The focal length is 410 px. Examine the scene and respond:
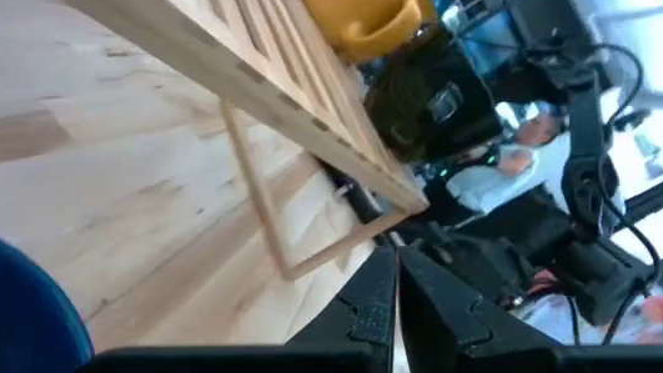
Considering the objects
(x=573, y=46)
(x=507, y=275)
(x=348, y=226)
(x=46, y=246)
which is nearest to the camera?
(x=46, y=246)

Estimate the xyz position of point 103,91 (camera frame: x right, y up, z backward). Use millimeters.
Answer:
(-189, 79, -347)

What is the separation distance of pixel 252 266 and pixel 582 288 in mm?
334

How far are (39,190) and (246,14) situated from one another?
172 millimetres

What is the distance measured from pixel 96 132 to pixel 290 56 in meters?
0.189

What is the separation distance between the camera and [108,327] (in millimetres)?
244

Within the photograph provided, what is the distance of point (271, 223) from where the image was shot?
461 mm

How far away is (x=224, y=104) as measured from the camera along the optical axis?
0.516 m

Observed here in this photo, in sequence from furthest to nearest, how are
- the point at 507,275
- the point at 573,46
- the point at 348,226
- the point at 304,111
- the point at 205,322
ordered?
the point at 348,226, the point at 573,46, the point at 507,275, the point at 205,322, the point at 304,111

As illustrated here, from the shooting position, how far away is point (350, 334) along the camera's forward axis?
0.198ft

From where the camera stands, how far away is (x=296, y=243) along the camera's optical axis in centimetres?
50.1

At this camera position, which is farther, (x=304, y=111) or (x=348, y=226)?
(x=348, y=226)

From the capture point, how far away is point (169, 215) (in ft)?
1.114

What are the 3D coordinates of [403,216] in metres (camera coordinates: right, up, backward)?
(0.072, -0.030, -0.397)

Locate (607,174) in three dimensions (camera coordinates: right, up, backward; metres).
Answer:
(0.308, 0.014, -0.430)

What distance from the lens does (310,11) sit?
357mm

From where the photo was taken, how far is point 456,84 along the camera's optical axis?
0.983 feet

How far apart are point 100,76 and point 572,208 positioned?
48.2 centimetres

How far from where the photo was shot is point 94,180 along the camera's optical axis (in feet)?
0.961

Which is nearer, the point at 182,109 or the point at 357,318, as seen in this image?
the point at 357,318

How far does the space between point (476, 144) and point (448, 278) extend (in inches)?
10.56

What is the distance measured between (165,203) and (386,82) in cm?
20.7

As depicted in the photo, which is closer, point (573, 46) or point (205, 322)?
point (205, 322)
